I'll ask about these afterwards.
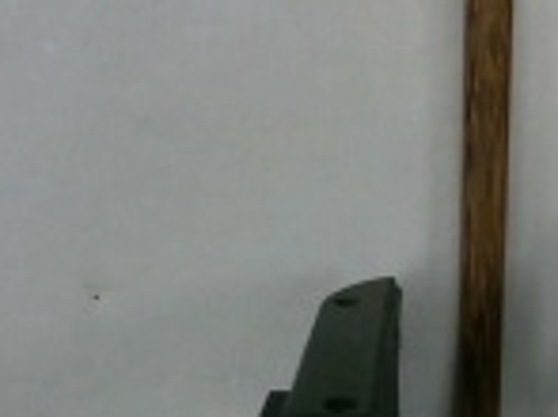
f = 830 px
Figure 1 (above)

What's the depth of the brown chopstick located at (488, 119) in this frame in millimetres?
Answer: Approx. 110mm.
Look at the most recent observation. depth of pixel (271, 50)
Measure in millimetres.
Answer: Approx. 116mm.
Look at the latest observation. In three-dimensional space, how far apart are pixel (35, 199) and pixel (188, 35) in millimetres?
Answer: Approx. 30mm.
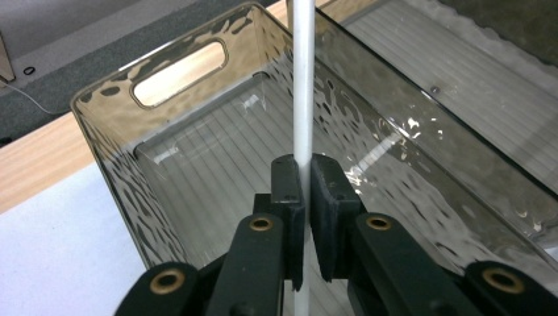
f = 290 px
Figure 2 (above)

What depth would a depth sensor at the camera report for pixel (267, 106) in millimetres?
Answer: Approx. 269mm.
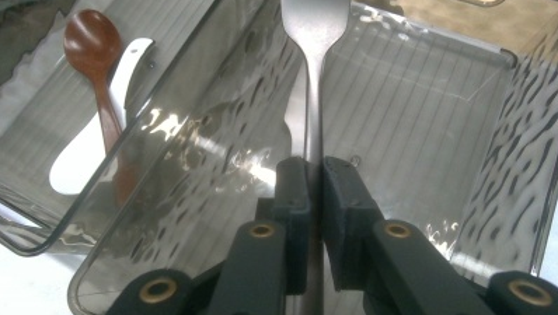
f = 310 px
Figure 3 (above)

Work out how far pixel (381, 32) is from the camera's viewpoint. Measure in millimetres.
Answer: Approx. 239mm.
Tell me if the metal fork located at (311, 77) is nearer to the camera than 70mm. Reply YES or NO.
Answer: NO.
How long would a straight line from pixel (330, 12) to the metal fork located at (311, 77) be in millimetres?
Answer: Approx. 18mm.
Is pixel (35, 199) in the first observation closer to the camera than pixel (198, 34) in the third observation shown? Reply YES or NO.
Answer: YES.
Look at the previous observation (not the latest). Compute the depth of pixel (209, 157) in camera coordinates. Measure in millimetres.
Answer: Approx. 249mm.
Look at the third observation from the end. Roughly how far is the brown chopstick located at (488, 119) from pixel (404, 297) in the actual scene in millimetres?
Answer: Approx. 27mm.
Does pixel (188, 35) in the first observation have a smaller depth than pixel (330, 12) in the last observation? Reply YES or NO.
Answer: NO.
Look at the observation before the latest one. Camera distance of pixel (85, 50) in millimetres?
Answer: Approx. 1293mm.
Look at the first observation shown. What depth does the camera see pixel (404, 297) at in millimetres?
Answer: Approx. 114mm.
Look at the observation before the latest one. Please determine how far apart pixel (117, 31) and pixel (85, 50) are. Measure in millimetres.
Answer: Approx. 173mm.
